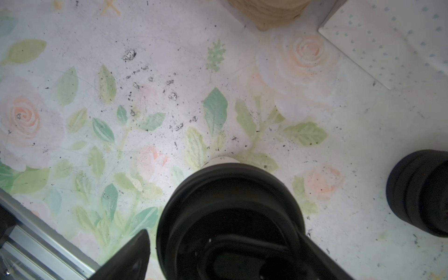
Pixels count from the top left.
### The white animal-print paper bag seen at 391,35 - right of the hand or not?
Yep.

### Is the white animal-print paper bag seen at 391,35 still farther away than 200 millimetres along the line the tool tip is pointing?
Nope.

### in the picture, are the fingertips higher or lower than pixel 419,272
Higher.

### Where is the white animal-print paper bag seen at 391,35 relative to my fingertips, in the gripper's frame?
Right by 153 millimetres / up by 108 millimetres / forward by 103 millimetres.

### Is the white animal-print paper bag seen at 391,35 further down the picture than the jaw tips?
Nope.

